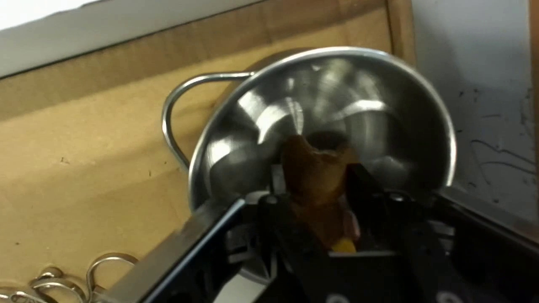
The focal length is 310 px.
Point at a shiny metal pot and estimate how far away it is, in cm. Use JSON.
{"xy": [337, 95], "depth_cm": 16.4}
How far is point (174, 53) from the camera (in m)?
0.159
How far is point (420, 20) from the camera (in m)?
0.155
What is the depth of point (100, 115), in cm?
16.5
